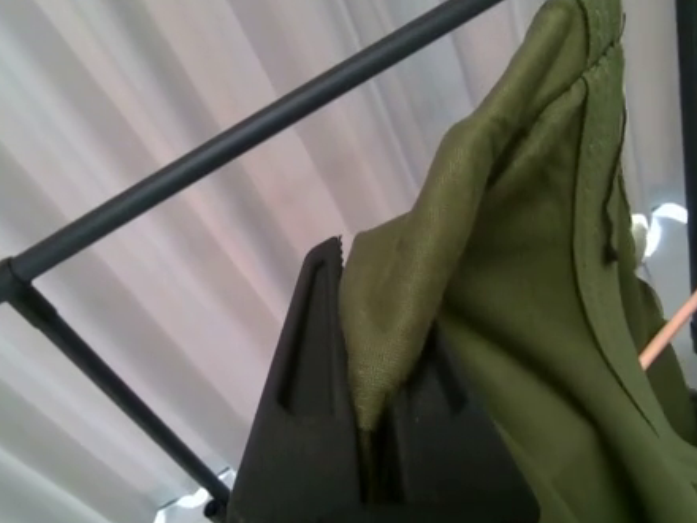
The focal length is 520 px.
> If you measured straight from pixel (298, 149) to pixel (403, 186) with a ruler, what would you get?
Somewhere around 0.29 meters.
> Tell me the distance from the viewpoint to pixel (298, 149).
Maybe 1.18 meters.
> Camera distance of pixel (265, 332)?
Close to 1.37 meters.
